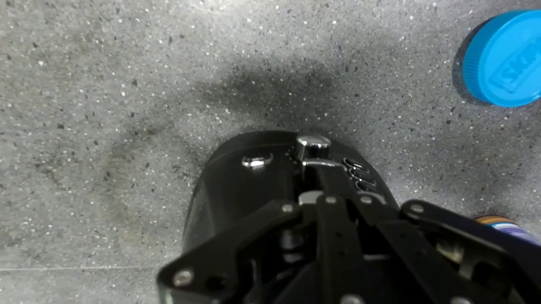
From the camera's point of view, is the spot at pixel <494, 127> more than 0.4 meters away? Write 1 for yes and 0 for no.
0
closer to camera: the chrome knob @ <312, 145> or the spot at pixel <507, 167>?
the chrome knob @ <312, 145>
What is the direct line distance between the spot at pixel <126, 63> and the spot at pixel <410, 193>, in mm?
approx. 272 millimeters
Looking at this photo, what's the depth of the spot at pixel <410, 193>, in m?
approx. 0.300 meters
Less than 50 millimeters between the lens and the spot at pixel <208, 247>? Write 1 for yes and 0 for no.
0
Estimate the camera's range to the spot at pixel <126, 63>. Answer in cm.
approx. 22.9 centimeters
